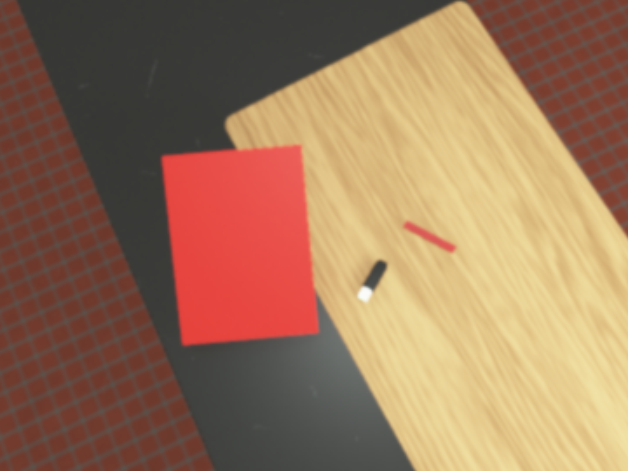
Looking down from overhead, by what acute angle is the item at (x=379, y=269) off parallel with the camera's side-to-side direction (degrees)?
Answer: 60
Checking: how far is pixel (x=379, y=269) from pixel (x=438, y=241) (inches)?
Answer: 3.3
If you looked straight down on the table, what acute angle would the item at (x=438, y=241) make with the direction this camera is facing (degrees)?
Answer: 57
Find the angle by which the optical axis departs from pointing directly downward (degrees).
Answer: 15
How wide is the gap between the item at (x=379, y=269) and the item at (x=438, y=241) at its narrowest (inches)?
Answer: 2.0
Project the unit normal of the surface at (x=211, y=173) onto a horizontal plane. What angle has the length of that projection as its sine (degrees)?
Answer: 18
